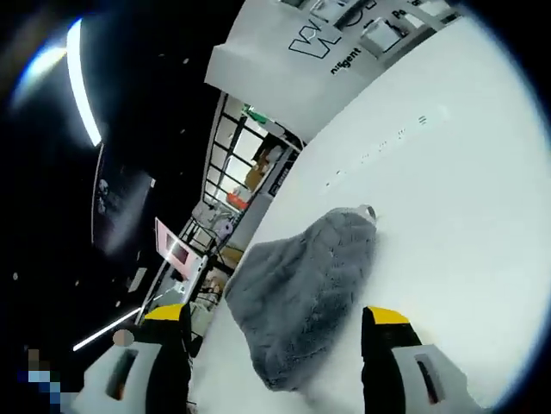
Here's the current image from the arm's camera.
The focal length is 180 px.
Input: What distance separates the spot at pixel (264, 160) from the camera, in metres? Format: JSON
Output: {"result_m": 2.916}
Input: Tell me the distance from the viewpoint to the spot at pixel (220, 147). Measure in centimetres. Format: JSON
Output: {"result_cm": 423.2}
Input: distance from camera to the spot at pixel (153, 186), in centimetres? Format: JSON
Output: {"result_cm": 51.5}
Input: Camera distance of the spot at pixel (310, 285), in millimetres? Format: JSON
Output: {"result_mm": 144}
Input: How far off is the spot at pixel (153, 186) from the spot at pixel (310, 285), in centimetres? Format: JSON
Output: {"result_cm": 61.2}
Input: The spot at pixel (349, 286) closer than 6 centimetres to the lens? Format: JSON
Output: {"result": false}
